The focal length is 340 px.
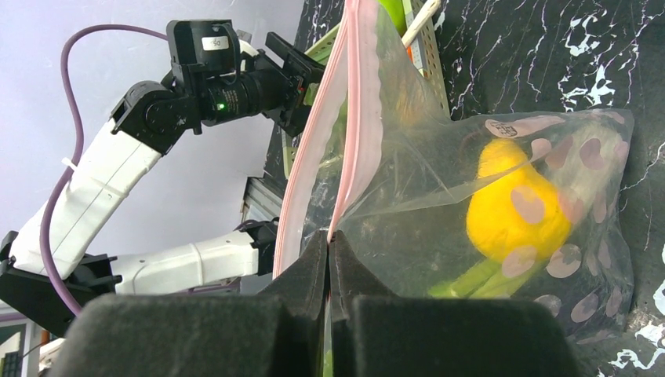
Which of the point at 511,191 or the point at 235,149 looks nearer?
the point at 511,191

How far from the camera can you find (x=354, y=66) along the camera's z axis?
144 mm

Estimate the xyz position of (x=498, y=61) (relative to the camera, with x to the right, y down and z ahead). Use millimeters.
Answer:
(203, -160, 414)

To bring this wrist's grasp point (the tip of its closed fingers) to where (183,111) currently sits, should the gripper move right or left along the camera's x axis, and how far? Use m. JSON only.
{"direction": "left", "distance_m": 0.159}

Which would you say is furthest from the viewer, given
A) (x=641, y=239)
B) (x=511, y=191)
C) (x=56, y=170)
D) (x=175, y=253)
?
(x=56, y=170)

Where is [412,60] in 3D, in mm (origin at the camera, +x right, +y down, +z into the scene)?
(96, -158, 407)

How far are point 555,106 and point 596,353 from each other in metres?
0.250

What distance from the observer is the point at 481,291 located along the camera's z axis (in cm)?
22.9

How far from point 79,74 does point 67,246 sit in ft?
1.249

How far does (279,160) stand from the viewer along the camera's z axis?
31.15 inches

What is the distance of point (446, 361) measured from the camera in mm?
30

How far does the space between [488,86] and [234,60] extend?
310 millimetres

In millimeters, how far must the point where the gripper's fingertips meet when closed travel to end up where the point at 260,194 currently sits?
711

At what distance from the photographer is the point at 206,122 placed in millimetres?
402

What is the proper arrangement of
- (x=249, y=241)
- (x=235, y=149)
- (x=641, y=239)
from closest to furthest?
(x=641, y=239) < (x=249, y=241) < (x=235, y=149)

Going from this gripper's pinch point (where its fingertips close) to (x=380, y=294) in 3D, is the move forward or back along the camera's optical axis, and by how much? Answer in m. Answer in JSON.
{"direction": "back", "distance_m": 0.067}

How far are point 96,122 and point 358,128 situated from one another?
67.9 centimetres

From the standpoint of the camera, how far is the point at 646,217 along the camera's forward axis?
0.302m

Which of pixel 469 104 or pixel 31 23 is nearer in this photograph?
pixel 469 104

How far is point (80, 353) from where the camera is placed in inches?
1.21

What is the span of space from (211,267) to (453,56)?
455 millimetres

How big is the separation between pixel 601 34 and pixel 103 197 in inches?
21.63

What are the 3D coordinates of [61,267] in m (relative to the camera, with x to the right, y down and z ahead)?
(-0.304, 0.084, 0.376)

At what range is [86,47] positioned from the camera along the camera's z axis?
587 millimetres

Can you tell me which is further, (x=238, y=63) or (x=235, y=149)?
(x=235, y=149)

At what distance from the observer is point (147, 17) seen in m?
0.622

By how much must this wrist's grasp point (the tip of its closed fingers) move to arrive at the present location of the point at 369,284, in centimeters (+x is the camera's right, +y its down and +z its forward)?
(1.1, 0.5, -6.1)
